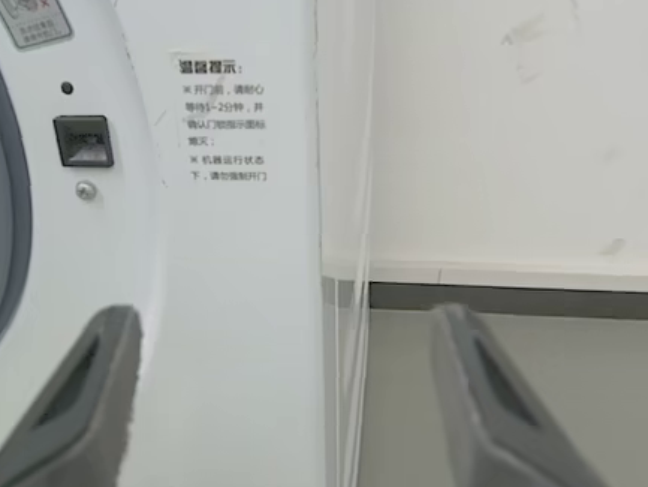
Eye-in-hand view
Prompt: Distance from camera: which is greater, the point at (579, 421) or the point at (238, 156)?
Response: the point at (579, 421)

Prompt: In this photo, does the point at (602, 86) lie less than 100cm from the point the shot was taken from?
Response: yes

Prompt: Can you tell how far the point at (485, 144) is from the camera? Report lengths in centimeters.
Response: 89.5cm

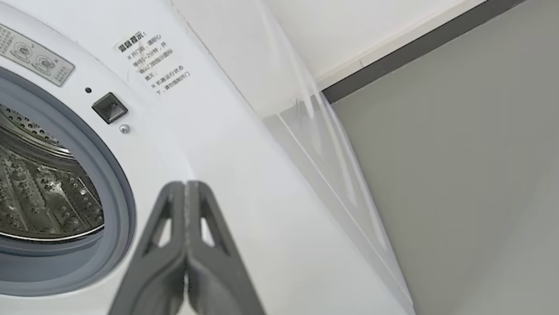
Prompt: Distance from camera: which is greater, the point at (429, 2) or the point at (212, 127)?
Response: the point at (429, 2)

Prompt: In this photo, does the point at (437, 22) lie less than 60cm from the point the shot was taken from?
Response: no

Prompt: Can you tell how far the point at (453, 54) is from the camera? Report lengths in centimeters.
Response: 91.8cm

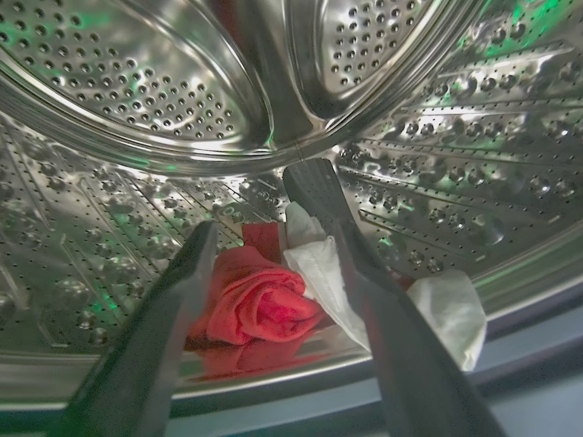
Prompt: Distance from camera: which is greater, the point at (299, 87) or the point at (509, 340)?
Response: the point at (299, 87)

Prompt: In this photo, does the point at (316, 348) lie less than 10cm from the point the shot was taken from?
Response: no

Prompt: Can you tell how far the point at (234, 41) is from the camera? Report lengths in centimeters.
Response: 31.3cm

